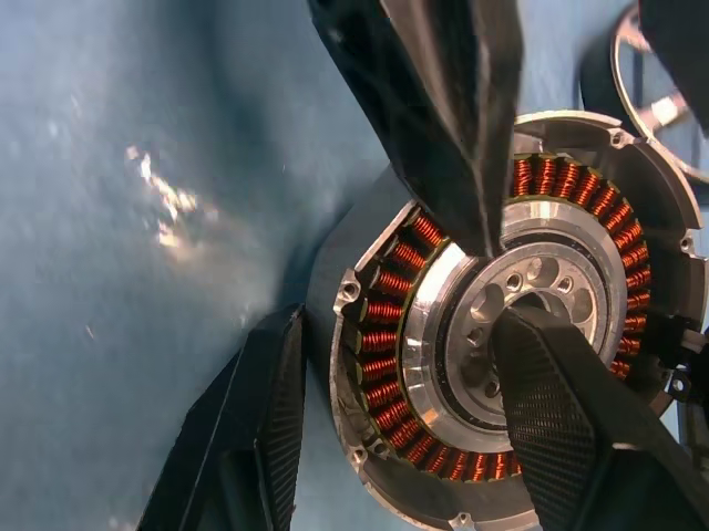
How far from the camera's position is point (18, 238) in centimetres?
8.2

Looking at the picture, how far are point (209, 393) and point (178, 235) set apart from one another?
0.134ft

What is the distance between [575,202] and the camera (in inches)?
3.74

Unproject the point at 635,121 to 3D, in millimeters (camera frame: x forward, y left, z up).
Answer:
(135, -90, 46)

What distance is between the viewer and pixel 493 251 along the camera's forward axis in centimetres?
6.2

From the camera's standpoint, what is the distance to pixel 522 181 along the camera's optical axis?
0.301 feet

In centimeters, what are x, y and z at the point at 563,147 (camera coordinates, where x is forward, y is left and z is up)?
(9.8, -4.9, 2.7)

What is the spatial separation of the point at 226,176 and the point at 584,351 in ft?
0.268

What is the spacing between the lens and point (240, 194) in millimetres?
102

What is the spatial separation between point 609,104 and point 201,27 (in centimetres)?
13.0

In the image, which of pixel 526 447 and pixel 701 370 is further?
pixel 701 370

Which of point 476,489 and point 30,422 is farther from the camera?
point 476,489

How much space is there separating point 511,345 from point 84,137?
9.6 cm

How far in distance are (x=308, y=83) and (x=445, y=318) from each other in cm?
6.7

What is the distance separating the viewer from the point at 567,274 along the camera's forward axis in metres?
0.099

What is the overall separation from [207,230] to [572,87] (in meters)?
0.146

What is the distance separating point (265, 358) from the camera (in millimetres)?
74

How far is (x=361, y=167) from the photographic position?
116 mm

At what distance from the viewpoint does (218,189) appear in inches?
3.93

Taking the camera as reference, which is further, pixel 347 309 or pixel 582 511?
pixel 347 309

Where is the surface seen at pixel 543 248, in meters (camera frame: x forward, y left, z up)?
(0.095, -0.043, 0.004)
